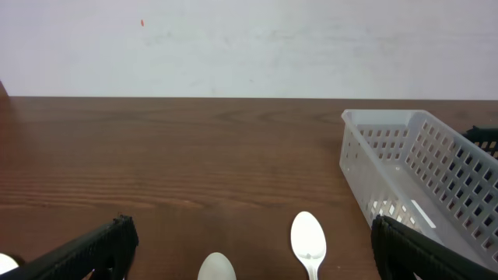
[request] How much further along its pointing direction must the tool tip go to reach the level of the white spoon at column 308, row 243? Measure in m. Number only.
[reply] 0.122
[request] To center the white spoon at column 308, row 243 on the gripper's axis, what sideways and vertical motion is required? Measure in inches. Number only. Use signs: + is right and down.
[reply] 2.4, 5.7
